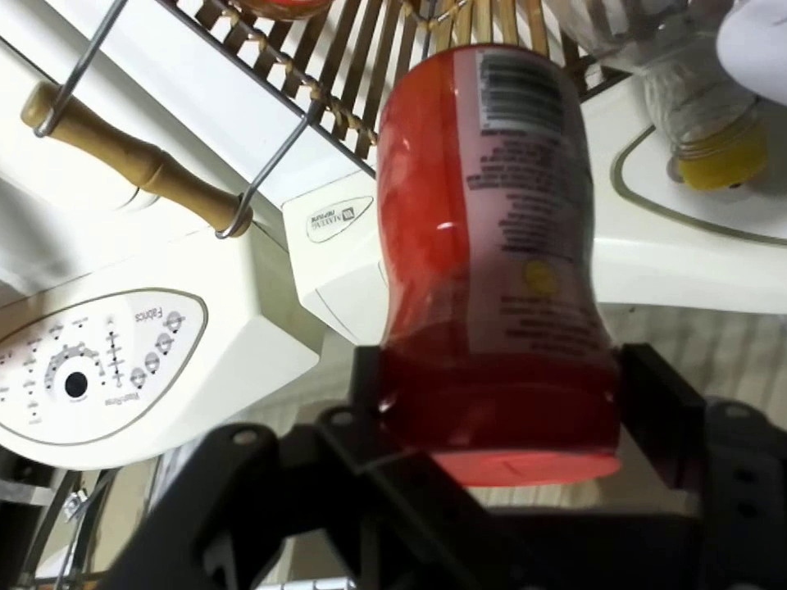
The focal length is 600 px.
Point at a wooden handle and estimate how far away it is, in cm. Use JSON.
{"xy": [133, 156], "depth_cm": 26.7}
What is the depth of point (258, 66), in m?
0.279
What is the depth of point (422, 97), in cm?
17.5
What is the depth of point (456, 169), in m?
0.162
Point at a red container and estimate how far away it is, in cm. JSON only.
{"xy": [498, 363], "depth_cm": 13.7}
